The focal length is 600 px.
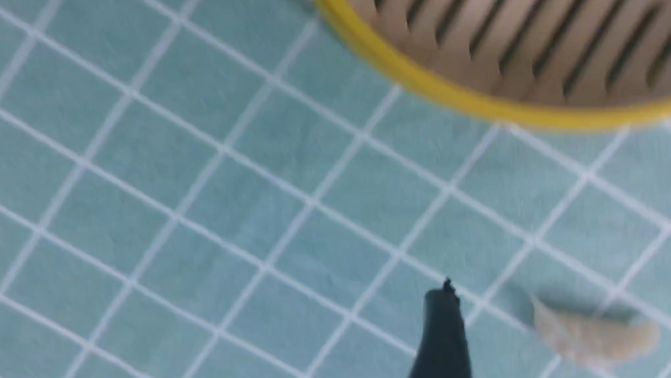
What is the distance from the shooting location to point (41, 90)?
0.269 metres

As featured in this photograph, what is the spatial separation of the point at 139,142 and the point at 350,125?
95mm

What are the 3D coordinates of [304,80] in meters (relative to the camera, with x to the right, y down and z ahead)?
(-0.014, -0.048, 0.263)

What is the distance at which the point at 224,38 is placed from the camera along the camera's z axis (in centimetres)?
26.2

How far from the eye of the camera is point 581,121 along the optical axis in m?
0.201

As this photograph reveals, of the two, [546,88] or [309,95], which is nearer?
[546,88]

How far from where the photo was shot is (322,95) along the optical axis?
264mm

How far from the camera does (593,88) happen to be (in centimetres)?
22.7

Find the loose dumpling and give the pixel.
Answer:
[593, 337]

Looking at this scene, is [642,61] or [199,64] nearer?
[642,61]

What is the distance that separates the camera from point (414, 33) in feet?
0.778

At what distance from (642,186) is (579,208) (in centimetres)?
2.9

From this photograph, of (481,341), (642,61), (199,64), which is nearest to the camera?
(642,61)

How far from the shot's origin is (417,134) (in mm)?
266

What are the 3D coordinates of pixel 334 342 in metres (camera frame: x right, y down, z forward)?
(-0.001, 0.074, 0.287)

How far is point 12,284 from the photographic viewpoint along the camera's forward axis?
0.287 meters

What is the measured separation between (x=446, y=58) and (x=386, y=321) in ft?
0.413

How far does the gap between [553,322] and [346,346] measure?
0.099m
